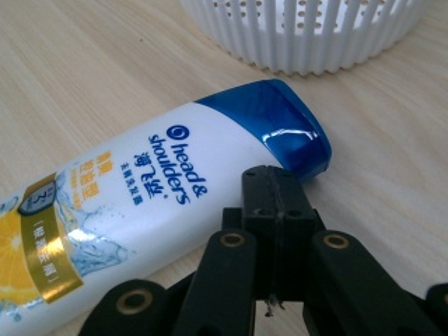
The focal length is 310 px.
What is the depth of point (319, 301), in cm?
6.9
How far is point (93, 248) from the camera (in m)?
0.106
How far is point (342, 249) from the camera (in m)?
0.067
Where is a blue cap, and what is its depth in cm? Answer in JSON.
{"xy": [262, 104], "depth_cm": 11.6}
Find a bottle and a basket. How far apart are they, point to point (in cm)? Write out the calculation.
Bottle: pixel (91, 227), depth ≈ 10.7 cm
Basket: pixel (303, 37), depth ≈ 12.7 cm
Difference across the image ≈ 11.0 cm
Depth difference = 12.7 − 10.7 = 2.0 cm
Distance = √(difference across the image² + depth difference²) = √(11.0² + 2.0²) = 11.2 cm
